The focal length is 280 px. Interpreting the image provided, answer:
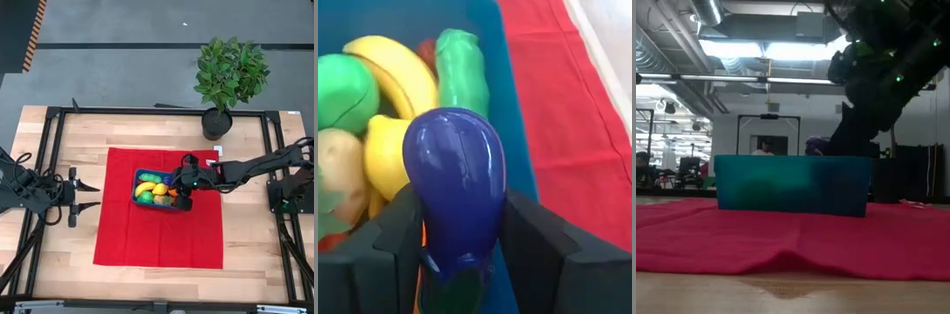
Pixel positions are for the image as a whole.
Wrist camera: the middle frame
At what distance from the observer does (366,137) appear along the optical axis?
0.155 m

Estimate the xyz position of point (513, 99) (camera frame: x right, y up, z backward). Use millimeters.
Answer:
(19, 29, -147)

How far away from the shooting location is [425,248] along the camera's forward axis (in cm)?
9.9

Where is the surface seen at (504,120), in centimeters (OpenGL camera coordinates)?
(1.5, 2.0, -15.6)

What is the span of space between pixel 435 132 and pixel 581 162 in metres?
0.163

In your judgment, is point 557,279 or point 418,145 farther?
point 418,145

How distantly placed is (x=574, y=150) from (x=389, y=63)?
151 millimetres

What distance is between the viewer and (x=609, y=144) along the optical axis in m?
0.240

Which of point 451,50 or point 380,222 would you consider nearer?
point 380,222

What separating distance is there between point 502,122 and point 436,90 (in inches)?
1.92

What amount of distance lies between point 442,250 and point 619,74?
0.812ft

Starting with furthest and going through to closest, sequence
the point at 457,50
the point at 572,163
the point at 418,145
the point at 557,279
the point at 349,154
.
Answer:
the point at 572,163 > the point at 457,50 > the point at 349,154 > the point at 418,145 > the point at 557,279

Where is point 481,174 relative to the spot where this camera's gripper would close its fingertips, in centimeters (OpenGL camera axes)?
(0.8, 1.2, 1.8)

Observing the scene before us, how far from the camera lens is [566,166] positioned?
22.0 centimetres

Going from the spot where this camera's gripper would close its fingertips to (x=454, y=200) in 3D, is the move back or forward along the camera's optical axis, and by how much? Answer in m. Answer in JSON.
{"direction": "back", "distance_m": 0.019}

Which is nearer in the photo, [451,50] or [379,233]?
[379,233]

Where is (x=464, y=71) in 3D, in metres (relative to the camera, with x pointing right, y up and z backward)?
(-0.007, 0.051, -0.168)

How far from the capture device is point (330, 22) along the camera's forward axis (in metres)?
0.165

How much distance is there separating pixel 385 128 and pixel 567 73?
0.572ft

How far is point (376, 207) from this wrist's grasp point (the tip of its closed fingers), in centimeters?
6.5

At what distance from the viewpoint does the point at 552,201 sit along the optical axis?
20.4cm

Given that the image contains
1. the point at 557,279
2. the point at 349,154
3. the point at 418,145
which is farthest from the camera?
the point at 349,154

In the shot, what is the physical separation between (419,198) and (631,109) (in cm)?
23.2

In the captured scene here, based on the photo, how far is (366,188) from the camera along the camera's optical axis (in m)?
0.147

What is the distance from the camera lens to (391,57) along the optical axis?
173 millimetres

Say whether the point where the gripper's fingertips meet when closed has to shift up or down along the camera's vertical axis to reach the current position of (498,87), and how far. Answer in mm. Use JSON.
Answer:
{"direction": "up", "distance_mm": 58}

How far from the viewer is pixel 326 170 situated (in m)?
0.134
